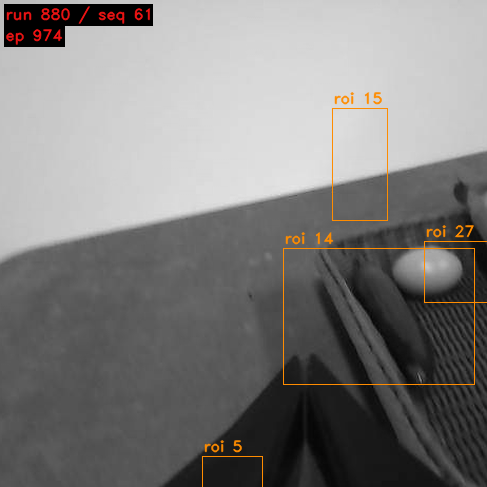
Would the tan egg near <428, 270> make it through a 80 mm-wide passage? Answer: yep
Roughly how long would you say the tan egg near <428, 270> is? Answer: Around 61 mm long.
